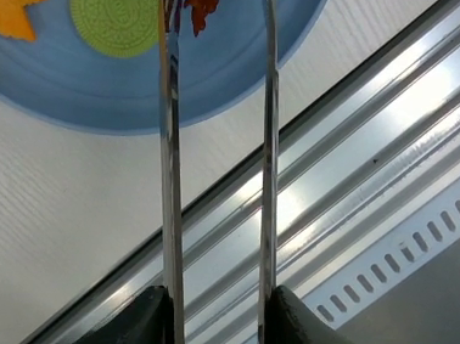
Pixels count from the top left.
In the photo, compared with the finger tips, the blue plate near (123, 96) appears higher.
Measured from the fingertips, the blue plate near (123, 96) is 13cm away.
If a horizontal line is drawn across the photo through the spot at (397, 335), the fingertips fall above it.
